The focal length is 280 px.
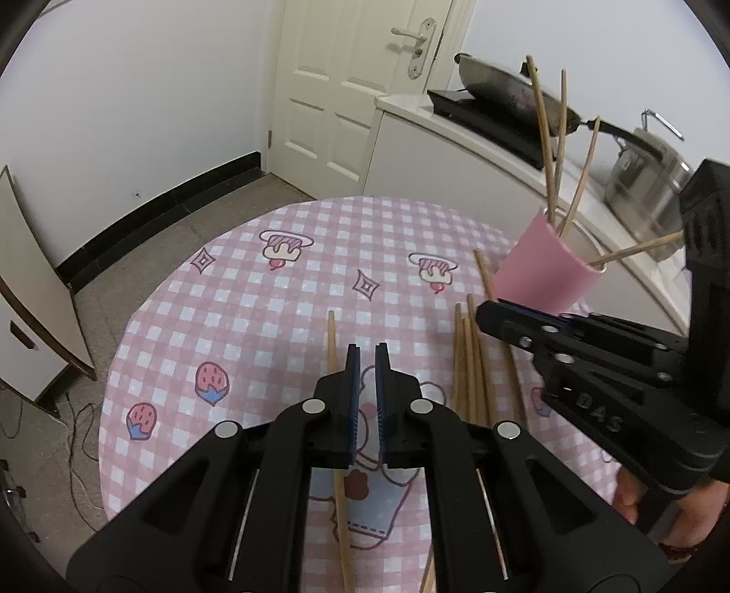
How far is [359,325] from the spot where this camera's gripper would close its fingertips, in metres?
0.093

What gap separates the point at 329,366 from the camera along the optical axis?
0.195 meters

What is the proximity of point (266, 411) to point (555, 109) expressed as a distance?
63.5cm

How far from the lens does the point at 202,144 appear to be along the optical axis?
1.158 metres

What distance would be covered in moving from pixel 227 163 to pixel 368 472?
165.9 cm

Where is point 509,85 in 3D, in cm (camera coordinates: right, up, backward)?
(27.0, 37.2, -38.8)

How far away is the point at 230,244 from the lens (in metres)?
0.248

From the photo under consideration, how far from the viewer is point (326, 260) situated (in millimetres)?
260

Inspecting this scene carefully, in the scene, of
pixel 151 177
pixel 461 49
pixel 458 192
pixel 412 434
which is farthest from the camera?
pixel 151 177

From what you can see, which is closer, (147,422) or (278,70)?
(147,422)

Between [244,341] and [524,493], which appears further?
[244,341]

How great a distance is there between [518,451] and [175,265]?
129.6cm

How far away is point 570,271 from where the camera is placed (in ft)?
0.583

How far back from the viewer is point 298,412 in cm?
7.3

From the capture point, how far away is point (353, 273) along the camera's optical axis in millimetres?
258

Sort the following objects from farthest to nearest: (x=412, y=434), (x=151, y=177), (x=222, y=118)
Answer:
(x=222, y=118) → (x=151, y=177) → (x=412, y=434)

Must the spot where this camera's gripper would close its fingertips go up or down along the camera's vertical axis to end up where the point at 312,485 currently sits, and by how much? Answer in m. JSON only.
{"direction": "down", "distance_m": 0.092}

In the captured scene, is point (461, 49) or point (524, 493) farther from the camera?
point (461, 49)

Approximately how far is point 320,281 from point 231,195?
1415 mm

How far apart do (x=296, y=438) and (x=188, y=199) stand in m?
1.624

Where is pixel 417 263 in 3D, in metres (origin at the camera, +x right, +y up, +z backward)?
(0.050, 0.018, -0.282)

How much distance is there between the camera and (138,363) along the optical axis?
0.154 meters

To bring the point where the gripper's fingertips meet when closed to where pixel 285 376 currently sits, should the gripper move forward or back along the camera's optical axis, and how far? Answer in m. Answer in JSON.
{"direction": "forward", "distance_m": 0.053}

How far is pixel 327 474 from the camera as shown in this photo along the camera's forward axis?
14.6 centimetres

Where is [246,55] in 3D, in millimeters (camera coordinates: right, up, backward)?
(-606, 1134, -974)

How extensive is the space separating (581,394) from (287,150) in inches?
63.18

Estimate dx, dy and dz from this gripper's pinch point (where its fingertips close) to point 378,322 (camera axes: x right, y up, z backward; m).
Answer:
(0.010, 0.002, -0.098)
